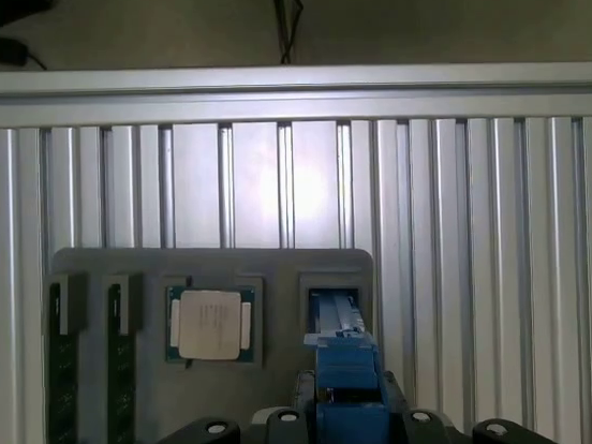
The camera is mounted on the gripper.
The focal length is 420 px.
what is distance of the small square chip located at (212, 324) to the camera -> 25.8 cm
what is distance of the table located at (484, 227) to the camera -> 27.6 cm
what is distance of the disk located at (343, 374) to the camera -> 11.2 cm
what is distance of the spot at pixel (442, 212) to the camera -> 27.6 cm
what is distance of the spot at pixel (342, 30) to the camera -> 111.6 cm
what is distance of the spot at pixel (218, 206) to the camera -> 27.7 cm
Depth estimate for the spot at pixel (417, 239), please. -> 27.6 cm
